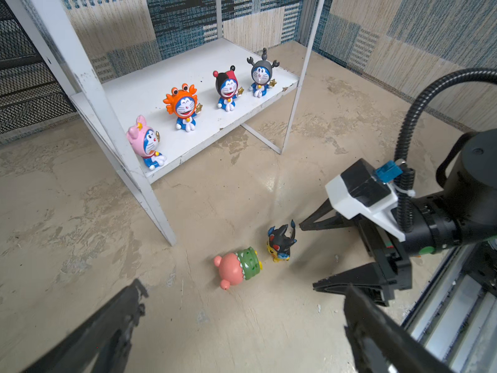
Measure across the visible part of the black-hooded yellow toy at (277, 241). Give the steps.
Actual size ~ 4.1 cm
Edges: (267, 242), (296, 240)
Apparent size = sqrt((296 - 267)**2 + (242 - 240)**2) = 29 px
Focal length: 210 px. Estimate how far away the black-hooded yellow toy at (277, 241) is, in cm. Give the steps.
Depth = focal length * actual size / apparent size = 210 * 4.1 / 29 = 29.7 cm
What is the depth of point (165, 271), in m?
0.326
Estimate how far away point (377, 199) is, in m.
0.187
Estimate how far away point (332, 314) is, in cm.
30.0
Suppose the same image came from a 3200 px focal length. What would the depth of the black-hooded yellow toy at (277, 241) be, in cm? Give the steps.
Depth = focal length * actual size / apparent size = 3200 * 4.1 / 29 = 452.4 cm
